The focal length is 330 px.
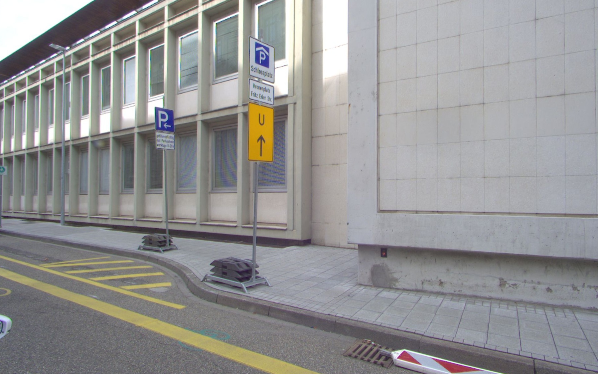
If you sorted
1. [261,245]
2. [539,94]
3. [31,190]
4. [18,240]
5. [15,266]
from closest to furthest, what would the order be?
[539,94]
[15,266]
[261,245]
[18,240]
[31,190]

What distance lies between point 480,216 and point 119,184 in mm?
14809

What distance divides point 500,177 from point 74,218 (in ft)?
61.1

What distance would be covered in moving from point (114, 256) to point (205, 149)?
447 centimetres

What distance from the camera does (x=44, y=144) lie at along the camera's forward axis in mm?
18776

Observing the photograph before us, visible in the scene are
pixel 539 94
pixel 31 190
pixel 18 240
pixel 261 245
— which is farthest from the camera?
pixel 31 190

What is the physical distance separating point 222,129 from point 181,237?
3.89 metres

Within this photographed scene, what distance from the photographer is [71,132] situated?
17629 mm

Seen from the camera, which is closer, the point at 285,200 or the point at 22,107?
the point at 285,200

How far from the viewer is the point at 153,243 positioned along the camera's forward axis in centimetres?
898

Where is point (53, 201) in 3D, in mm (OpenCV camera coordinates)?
(-13889, 806, 18551)

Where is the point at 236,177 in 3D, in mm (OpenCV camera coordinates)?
(-2117, -318, 11094)

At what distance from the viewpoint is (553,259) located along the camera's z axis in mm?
4285

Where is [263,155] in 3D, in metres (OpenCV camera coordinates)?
(-0.58, -0.49, 5.37)

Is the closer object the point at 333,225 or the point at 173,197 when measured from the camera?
the point at 333,225

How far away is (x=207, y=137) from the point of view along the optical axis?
11667 mm

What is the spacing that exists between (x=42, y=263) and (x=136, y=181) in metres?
6.32

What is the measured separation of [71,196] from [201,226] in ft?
32.5

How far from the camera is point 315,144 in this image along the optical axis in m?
9.55

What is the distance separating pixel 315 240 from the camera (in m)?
9.41

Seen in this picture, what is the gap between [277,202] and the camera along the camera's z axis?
9980 millimetres

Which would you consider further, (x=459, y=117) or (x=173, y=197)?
(x=173, y=197)

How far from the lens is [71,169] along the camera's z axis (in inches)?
661
